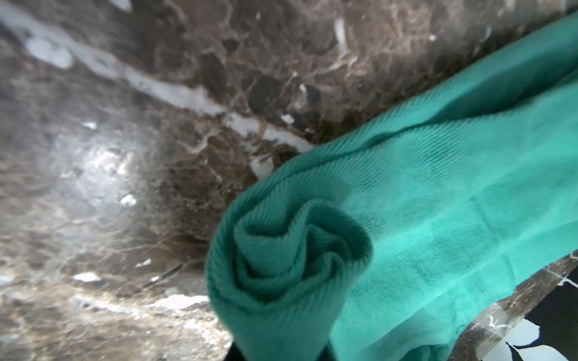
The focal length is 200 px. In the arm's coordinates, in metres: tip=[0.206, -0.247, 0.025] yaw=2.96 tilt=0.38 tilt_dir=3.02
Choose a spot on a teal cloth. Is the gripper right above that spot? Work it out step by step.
Teal cloth: pixel (400, 227)
Spot straight below the gripper: (276, 268)
Gap right in the picture ≈ 0.059 m
Gap up in the picture ≈ 0.022 m
Picture right, in the arm's axes = (cos(yaw), sin(yaw)) = (cos(2.96), sin(2.96)) = (-0.984, 0.181)
Picture up, in the arm's axes = (-sin(yaw), cos(yaw)) = (-0.181, -0.984)
Move = gap right * picture right + gap up * picture up = 0.059 * (-0.984, 0.181) + 0.022 * (-0.181, -0.984) = (-0.062, -0.011) m
New position = tip + move = (0.206, -0.247) + (-0.062, -0.011) = (0.144, -0.258) m
Distance to move = sqrt((-0.062)^2 + (-0.011)^2) = 0.063 m
Lined up (within 0.02 m)? 0.063 >= 0.02, so no
